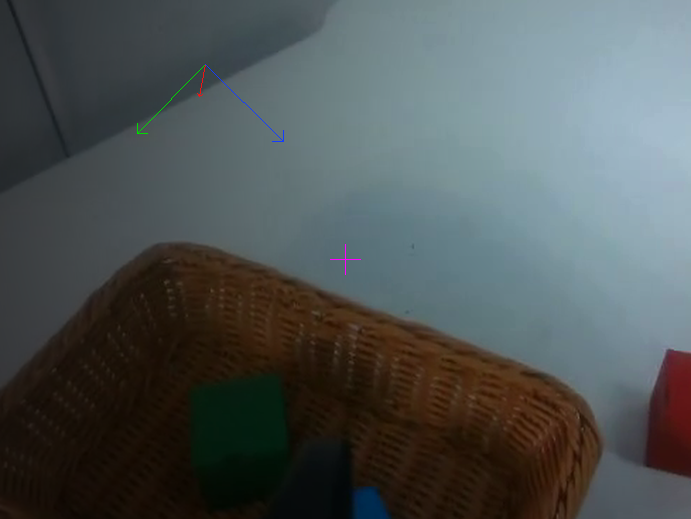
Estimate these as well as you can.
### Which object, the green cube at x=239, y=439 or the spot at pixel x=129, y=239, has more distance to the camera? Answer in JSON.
{"answer": "spot at pixel x=129, y=239"}

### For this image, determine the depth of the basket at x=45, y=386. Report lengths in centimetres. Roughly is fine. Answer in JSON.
{"answer_cm": 48}

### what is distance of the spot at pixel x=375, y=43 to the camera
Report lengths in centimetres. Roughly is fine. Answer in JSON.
{"answer_cm": 80}

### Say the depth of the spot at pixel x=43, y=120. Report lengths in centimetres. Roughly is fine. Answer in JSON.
{"answer_cm": 71}

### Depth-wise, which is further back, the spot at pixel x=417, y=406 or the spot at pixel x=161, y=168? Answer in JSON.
{"answer": "spot at pixel x=161, y=168"}

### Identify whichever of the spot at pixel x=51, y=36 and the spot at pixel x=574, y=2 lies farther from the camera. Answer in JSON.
{"answer": "spot at pixel x=574, y=2"}

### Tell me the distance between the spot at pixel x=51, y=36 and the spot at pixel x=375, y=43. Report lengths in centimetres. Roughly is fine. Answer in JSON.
{"answer_cm": 28}

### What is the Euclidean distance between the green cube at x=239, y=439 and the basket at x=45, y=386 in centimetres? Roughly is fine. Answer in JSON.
{"answer_cm": 12}

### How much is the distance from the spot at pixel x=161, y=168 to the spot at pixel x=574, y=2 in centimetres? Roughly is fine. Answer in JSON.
{"answer_cm": 43}

